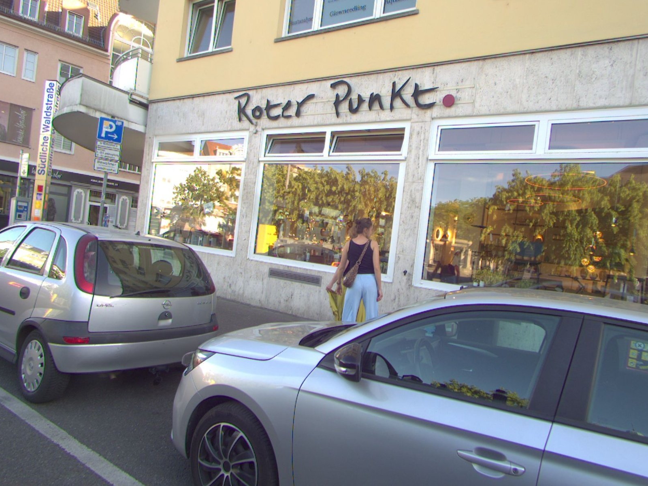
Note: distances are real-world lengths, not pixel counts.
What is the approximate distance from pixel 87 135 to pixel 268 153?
6894mm

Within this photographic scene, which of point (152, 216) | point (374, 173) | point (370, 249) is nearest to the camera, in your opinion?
point (370, 249)

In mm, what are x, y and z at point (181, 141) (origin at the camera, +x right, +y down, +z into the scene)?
(-3389, -2328, 9785)

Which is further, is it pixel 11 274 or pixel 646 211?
pixel 646 211

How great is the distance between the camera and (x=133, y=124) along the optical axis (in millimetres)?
10353

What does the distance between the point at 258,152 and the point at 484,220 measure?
6.69m

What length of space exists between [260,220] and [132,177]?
2149cm

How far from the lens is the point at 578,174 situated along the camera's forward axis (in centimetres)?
599

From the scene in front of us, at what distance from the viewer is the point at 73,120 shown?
10.3m

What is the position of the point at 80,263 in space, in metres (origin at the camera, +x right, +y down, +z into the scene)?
(-1.95, 0.16, 3.30)

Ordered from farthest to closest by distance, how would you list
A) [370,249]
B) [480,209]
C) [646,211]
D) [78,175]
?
[78,175] → [480,209] → [646,211] → [370,249]

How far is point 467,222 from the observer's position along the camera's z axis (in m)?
11.2

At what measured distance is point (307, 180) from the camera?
56.4 feet

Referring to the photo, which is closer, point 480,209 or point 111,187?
point 480,209

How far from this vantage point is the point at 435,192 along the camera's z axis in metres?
6.67

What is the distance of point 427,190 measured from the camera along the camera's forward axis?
636 cm

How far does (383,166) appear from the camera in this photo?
7.15m

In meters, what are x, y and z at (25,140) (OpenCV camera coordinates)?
(-16.62, -5.47, 23.28)

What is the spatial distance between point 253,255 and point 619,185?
10.2m

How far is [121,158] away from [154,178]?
2545 millimetres

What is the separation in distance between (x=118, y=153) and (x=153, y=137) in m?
2.69

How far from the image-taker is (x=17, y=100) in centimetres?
2303

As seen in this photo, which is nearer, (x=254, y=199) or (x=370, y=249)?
(x=370, y=249)
